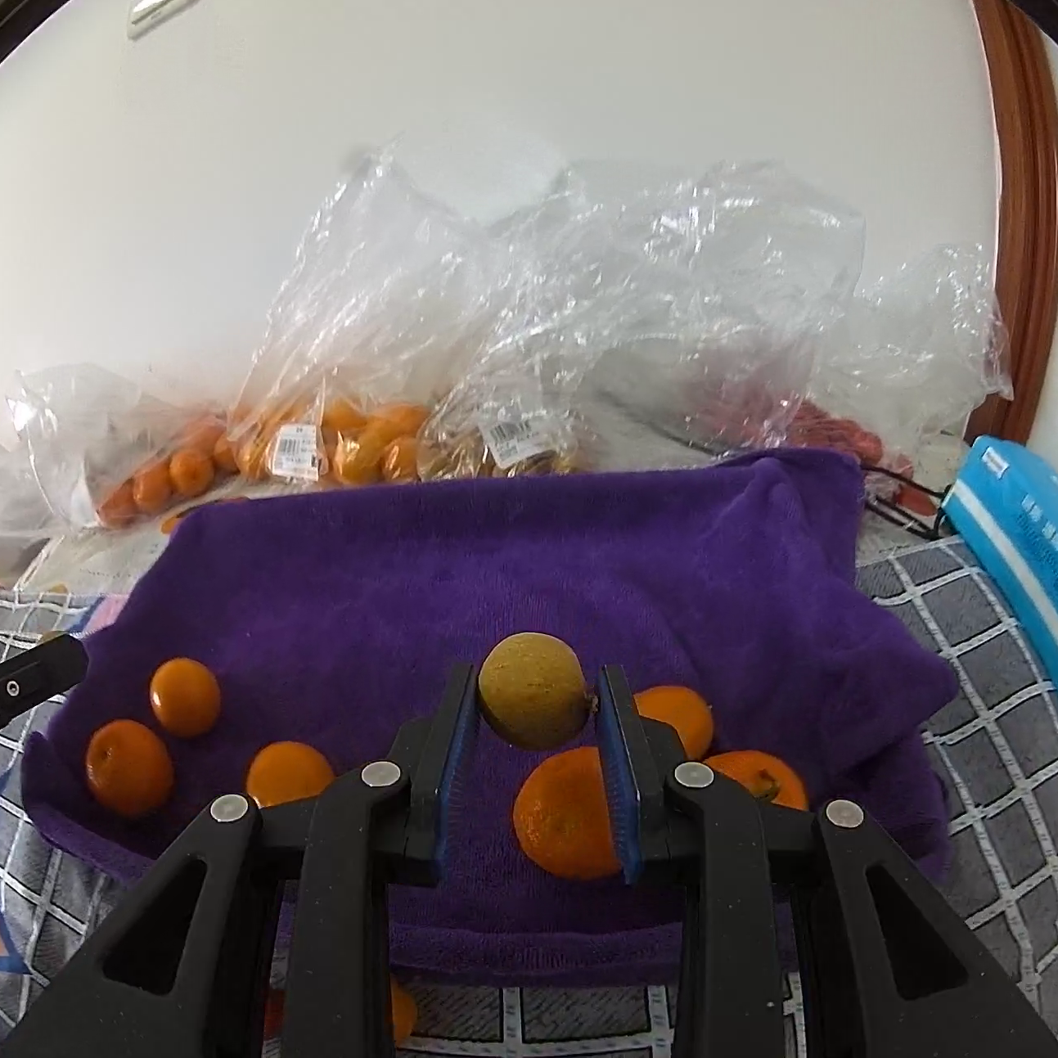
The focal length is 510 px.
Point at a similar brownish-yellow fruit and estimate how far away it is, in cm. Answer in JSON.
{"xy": [534, 694], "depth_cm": 10.5}
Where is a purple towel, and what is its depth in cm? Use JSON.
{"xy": [330, 613], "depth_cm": 22.7}
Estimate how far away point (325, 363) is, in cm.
31.1
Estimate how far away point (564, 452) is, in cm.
27.7
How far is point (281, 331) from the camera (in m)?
0.298
